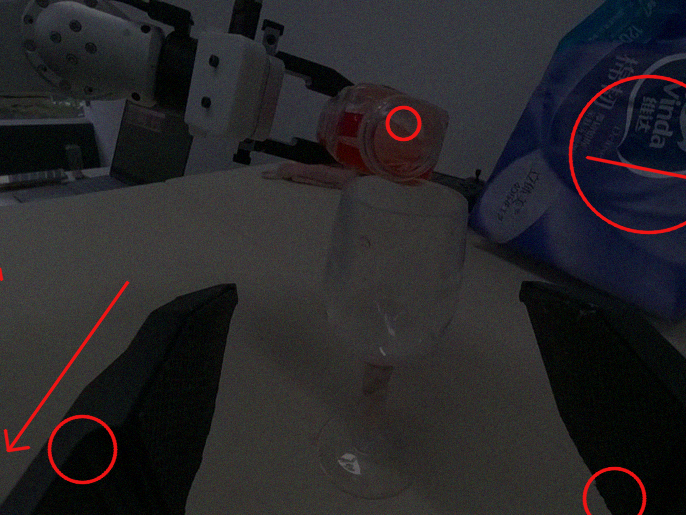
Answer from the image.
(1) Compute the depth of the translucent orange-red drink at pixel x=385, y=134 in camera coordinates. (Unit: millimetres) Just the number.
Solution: 193
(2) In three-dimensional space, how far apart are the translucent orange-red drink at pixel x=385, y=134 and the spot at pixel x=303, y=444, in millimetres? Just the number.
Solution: 197
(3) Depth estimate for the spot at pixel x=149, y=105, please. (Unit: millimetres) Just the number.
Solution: 244
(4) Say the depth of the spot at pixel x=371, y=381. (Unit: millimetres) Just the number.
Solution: 252
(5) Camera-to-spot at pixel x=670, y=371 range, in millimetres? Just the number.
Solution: 62
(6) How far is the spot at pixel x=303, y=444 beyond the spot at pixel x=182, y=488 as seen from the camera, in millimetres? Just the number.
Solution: 201
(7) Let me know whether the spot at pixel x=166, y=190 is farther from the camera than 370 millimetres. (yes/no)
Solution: Yes
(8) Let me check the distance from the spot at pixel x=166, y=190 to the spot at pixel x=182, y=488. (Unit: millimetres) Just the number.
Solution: 667
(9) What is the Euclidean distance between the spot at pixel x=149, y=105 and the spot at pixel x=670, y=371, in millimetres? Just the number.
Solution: 264
